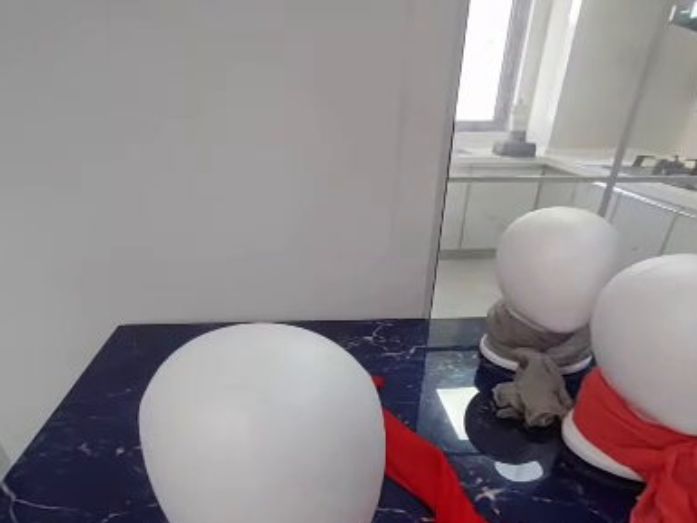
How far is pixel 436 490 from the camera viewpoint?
0.50 meters

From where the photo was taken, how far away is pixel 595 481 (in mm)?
537

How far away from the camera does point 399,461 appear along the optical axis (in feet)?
1.79

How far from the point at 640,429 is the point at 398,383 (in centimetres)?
30.7

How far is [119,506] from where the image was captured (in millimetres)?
503

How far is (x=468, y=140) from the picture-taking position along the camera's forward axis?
3.29 m

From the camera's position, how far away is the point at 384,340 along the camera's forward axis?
87.2 cm

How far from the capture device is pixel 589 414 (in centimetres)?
57.1

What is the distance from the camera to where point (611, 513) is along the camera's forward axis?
48.7 cm

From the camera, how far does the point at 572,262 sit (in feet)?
2.33

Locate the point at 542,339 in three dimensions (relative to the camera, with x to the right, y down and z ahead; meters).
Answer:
(0.262, 0.141, 0.742)

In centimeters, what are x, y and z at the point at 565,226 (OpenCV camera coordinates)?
(27.0, -5.3, 71.5)

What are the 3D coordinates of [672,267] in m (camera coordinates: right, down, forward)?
(0.305, 0.010, 0.531)
